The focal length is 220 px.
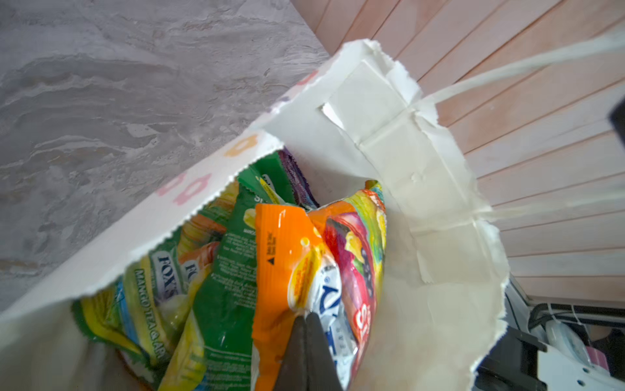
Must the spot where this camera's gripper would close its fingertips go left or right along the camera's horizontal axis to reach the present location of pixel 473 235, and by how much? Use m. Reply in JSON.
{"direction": "right", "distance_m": 0.111}

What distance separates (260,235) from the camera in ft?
0.308

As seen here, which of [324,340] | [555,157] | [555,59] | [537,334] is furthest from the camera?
[537,334]

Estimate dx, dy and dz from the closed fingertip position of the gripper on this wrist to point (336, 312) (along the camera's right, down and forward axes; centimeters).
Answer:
(1.4, -0.5, 0.2)

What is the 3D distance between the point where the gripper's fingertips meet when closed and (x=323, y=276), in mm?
22

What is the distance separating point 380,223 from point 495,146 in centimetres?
48.9

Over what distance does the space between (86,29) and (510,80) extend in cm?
68.0

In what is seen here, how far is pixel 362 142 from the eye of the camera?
174 mm

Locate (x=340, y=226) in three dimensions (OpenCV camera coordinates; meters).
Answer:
(0.018, 0.012, 0.111)

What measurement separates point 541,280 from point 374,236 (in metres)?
0.714

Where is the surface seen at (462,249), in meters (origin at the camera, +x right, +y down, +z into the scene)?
(0.107, 0.030, 0.150)

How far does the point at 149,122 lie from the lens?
307 millimetres

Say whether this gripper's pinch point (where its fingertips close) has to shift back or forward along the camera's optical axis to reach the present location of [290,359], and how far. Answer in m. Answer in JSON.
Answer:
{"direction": "back", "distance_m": 0.025}

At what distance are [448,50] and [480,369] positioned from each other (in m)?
0.510

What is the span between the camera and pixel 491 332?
106mm

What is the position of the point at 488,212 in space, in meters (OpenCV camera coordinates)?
(0.116, 0.006, 0.139)

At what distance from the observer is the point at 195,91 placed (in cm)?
34.7

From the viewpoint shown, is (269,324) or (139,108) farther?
(139,108)

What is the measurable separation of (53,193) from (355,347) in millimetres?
348

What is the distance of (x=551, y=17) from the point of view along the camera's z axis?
13.02 inches

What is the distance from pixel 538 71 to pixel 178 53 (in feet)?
1.956

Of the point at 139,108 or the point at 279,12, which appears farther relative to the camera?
the point at 279,12

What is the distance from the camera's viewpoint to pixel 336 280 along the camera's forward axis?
98mm

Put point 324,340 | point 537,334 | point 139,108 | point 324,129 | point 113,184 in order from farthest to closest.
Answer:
point 537,334 > point 139,108 > point 113,184 > point 324,129 > point 324,340

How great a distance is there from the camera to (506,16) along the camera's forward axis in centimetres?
35.6

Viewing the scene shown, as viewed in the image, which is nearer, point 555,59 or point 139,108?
point 139,108

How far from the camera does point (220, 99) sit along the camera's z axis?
36.2 cm
